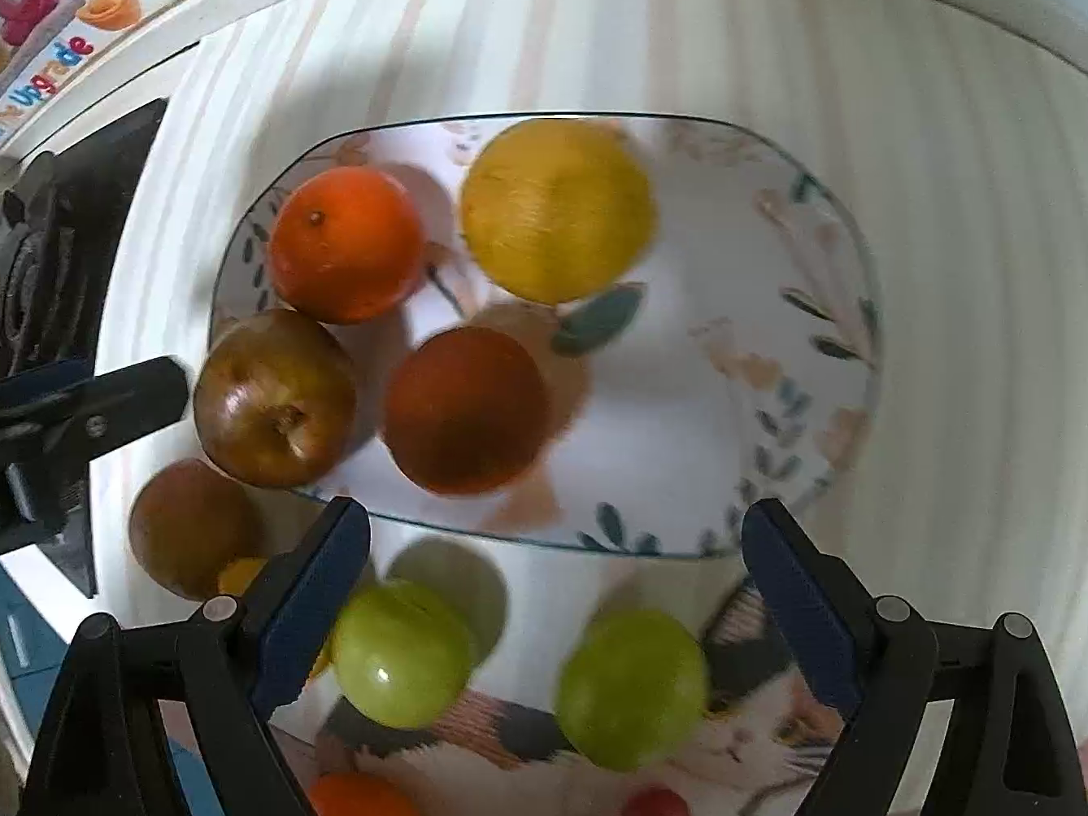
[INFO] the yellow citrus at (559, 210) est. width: 5.6 cm.
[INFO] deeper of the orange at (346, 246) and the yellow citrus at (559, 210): The orange.
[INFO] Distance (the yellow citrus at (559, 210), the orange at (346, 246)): 7.6 cm.
